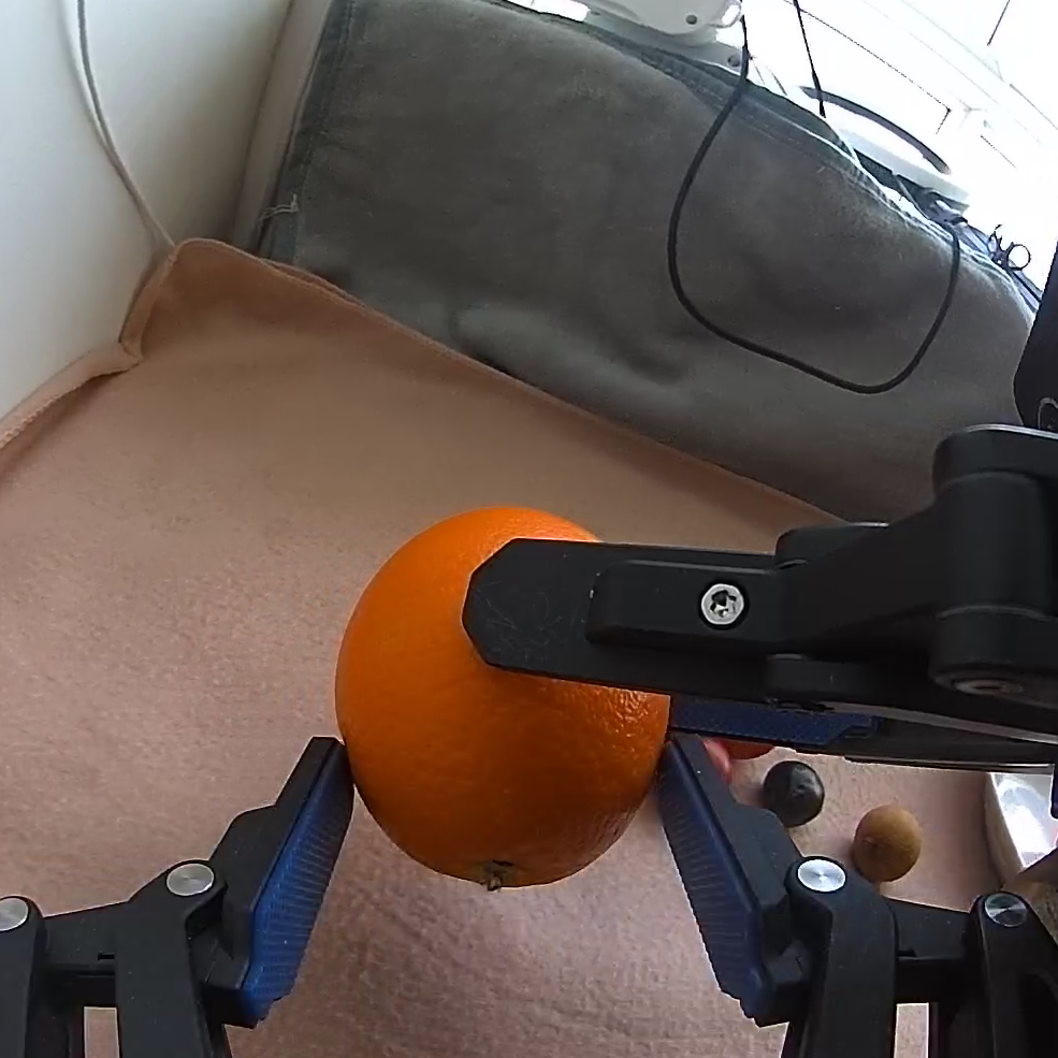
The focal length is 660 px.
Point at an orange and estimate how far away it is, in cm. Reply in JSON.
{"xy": [497, 777], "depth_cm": 9.6}
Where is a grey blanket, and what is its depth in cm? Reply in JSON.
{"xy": [486, 161], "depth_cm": 27.2}
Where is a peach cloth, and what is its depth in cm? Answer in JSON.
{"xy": [86, 666], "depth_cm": 15.7}
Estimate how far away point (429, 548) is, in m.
0.114
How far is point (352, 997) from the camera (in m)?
0.126
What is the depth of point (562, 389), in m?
0.330
